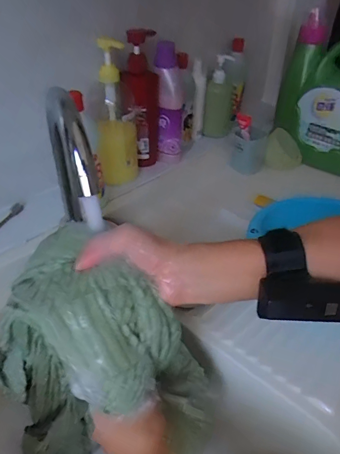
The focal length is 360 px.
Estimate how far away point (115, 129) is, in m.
0.642
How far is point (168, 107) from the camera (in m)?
0.715
